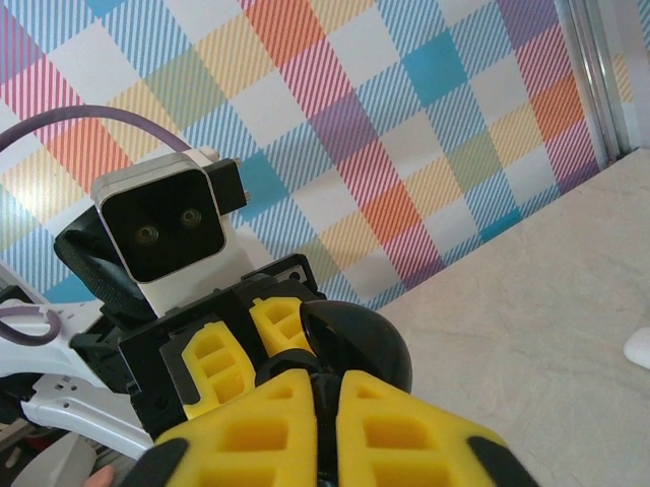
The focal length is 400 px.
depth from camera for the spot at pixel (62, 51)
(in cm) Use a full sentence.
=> From the viewpoint of this photo, the spot at pixel (62, 51) is 54.1 centimeters away.
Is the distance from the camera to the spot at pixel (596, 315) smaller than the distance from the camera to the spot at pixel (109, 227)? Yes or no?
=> No.
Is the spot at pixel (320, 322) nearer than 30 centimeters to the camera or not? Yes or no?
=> Yes.
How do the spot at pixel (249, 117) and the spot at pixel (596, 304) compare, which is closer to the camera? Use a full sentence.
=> Of the spot at pixel (249, 117) and the spot at pixel (596, 304), the camera is closer to the spot at pixel (596, 304).
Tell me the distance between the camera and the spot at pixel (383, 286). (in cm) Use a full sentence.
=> From the viewpoint of this photo, the spot at pixel (383, 286) is 76.7 centimeters away.
